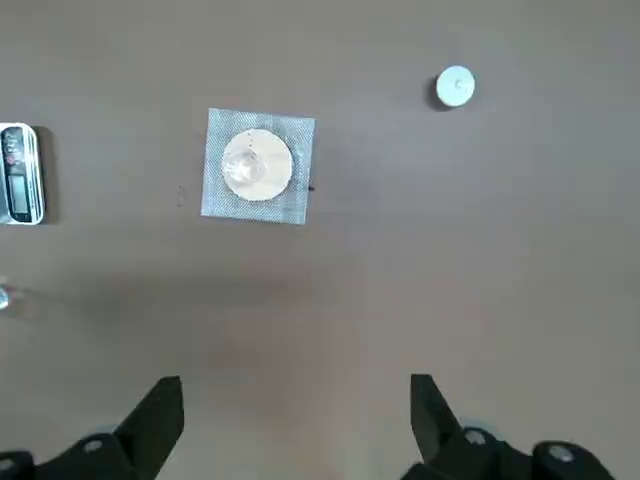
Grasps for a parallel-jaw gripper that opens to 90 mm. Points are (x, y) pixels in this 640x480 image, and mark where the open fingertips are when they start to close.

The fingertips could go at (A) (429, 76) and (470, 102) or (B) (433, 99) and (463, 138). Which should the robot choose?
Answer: A

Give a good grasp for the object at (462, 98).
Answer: [[435, 69], [462, 111]]

